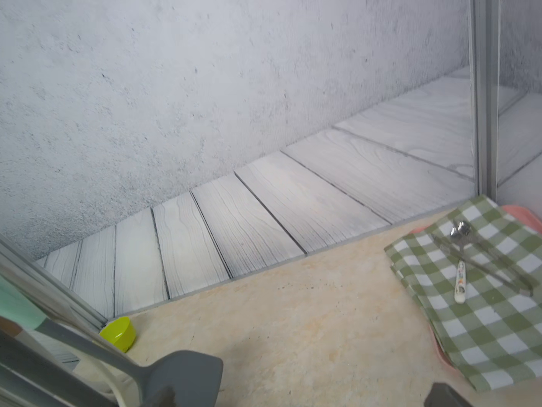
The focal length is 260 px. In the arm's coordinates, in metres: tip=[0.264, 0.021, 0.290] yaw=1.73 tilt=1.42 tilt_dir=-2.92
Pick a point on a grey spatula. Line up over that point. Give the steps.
Grey spatula: at (184, 376)
Going straight down, the gripper lands: below the image
Offset right in the image ≈ -0.221 m
Offset up in the image ≈ 0.118 m
Image right, in the arm's axes = (cos(yaw), sin(yaw)) = (cos(1.73), sin(1.73)) = (-0.159, 0.987)
Image up, in the arm's axes = (-sin(yaw), cos(yaw)) = (-0.987, -0.159)
Move = offset right × image right + offset up × image up = -0.221 × (-0.159, 0.987) + 0.118 × (-0.987, -0.159) = (-0.081, -0.237) m
New position = tip + move = (0.264, 0.021) + (-0.081, -0.237) = (0.183, -0.216) m
Length of the move = √((-0.081)² + (-0.237)²) = 0.250 m
Lined up already (within 0.02 m)? 0.250 ≥ 0.02, so no
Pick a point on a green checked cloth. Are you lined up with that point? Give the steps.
Green checked cloth: at (518, 300)
Going straight down, the gripper lands: below the image
Offset right in the image ≈ 0.202 m
Offset up in the image ≈ 0.198 m
Image right, in the arm's axes = (cos(yaw), sin(yaw)) = (cos(1.73), sin(1.73)) = (-0.159, 0.987)
Image up, in the arm's axes = (-sin(yaw), cos(yaw)) = (-0.987, -0.159)
Move = offset right × image right + offset up × image up = 0.202 × (-0.159, 0.987) + 0.198 × (-0.987, -0.159) = (-0.228, 0.168) m
New position = tip + move = (0.264, 0.021) + (-0.228, 0.168) = (0.036, 0.189) m
Length of the move = √((-0.228)² + 0.168²) = 0.283 m
Lined up (within 0.02 m)? 0.283 ≥ 0.02, so no
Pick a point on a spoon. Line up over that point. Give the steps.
Spoon: at (460, 261)
Going straight down, the gripper lands: below the image
Offset right in the image ≈ 0.165 m
Offset up in the image ≈ 0.286 m
Image right, in the arm's axes = (cos(yaw), sin(yaw)) = (cos(1.73), sin(1.73)) = (-0.159, 0.987)
Image up, in the arm's axes = (-sin(yaw), cos(yaw)) = (-0.987, -0.159)
Move = offset right × image right + offset up × image up = 0.165 × (-0.159, 0.987) + 0.286 × (-0.987, -0.159) = (-0.309, 0.117) m
New position = tip + move = (0.264, 0.021) + (-0.309, 0.117) = (-0.045, 0.138) m
Length of the move = √((-0.309)² + 0.117²) = 0.330 m
Lined up already (within 0.02 m)? 0.330 ≥ 0.02, so no
